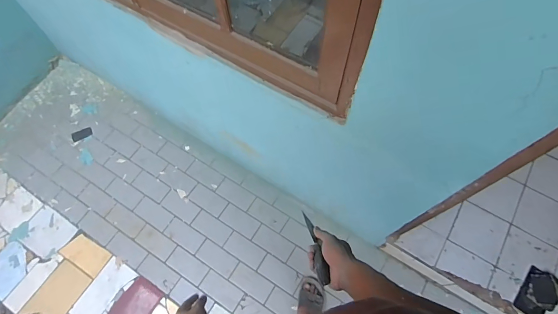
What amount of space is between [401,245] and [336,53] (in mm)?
982

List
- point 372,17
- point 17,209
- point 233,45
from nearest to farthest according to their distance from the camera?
point 372,17 < point 233,45 < point 17,209

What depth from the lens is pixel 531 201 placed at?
1.443 metres

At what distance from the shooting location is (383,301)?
1.808ft

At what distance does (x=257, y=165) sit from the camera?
1.621 meters

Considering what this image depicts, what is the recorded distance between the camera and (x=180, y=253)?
60.92 inches

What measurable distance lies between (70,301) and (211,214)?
722 millimetres

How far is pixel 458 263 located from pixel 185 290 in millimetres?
1190

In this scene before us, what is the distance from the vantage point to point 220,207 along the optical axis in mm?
1638

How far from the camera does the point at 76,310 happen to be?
1450 mm

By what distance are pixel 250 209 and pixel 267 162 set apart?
263 mm

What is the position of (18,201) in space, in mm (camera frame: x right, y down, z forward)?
(-1328, 227, 1658)

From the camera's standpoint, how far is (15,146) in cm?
177.6

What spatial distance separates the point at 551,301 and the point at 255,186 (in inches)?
51.01

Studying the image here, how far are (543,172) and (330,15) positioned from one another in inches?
55.77

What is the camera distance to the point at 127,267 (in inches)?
60.21

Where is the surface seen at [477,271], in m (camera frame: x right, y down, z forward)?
(0.811, 0.467, 1.328)

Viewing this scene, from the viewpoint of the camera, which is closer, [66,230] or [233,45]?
[233,45]

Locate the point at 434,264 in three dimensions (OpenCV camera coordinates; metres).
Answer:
(0.646, 0.446, 1.353)

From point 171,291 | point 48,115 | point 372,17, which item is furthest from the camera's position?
point 48,115

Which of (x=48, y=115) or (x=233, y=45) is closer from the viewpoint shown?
(x=233, y=45)

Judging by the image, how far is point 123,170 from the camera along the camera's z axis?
172.7 centimetres
